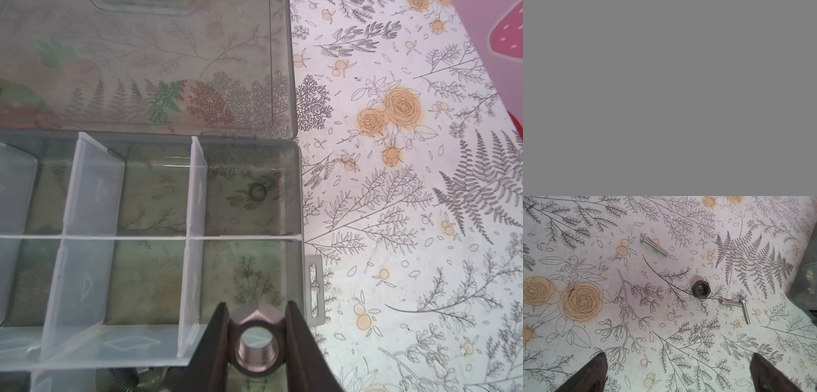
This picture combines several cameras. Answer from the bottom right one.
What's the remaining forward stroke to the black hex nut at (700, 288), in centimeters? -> 10.5 centimeters more.
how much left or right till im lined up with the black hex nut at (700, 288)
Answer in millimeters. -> 26 millimeters to the right to line up with the black hex nut at (700, 288).
